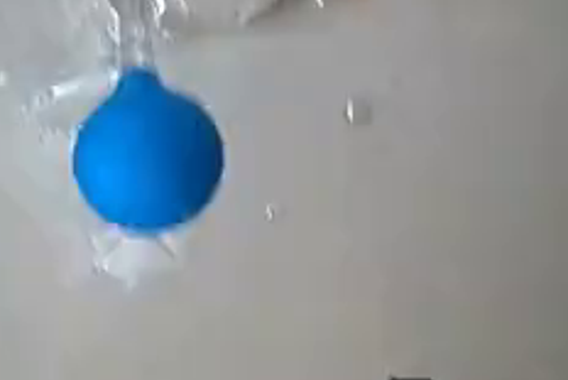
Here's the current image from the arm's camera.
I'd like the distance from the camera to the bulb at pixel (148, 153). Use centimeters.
Maybe 20.5 cm.

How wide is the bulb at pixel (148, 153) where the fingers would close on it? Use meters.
I'd estimate 0.033 m.

